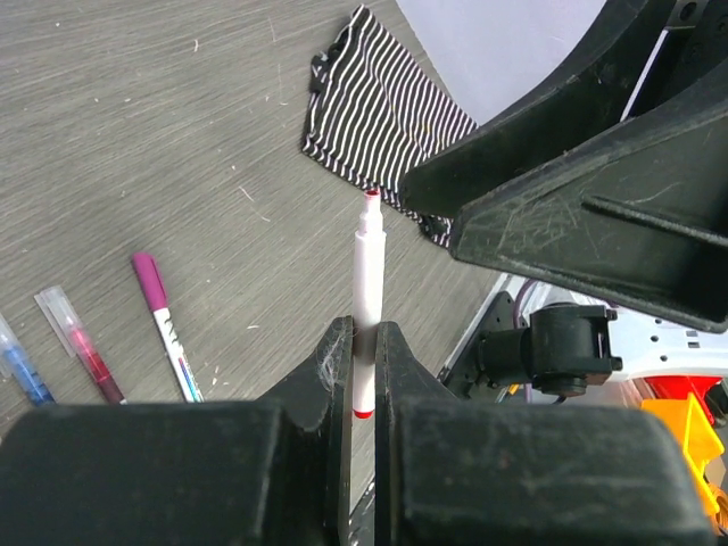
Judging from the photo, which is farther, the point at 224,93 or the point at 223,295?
the point at 224,93

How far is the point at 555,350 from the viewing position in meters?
0.424

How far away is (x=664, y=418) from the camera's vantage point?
74.0cm

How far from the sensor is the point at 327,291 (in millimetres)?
413

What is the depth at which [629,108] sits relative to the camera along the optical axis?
0.524 feet

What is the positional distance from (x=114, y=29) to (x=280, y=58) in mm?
151

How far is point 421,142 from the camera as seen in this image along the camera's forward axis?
54.0 cm

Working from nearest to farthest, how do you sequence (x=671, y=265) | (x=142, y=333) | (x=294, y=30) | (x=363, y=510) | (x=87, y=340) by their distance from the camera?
(x=671, y=265) → (x=87, y=340) → (x=142, y=333) → (x=363, y=510) → (x=294, y=30)

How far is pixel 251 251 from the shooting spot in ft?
1.222

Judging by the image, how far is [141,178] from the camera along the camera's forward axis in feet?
1.075

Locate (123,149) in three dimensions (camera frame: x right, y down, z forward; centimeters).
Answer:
(-17.7, -9.2, 32.4)

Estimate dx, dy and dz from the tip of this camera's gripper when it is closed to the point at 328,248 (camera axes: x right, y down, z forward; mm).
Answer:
(-32, -42, 276)

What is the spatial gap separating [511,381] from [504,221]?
0.421m

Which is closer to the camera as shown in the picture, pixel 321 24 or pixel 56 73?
pixel 56 73

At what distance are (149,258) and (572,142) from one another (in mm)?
272

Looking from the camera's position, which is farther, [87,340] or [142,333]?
[142,333]

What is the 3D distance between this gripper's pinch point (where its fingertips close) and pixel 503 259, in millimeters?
55

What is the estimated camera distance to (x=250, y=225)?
37.7cm

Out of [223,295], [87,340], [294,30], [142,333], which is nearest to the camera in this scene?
[87,340]

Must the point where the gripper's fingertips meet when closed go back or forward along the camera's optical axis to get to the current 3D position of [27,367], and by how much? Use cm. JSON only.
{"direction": "forward", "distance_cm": 10.5}

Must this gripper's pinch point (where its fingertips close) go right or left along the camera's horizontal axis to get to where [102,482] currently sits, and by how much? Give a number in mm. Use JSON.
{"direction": "left", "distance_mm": 16}

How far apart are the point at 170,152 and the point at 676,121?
335mm

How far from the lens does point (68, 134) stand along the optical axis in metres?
0.302

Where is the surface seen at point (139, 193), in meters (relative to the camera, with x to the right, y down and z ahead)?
(-0.165, -0.059, 0.324)

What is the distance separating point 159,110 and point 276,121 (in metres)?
0.108

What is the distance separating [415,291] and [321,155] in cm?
17.5

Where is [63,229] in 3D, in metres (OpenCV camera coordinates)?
(-0.197, -0.030, 0.288)
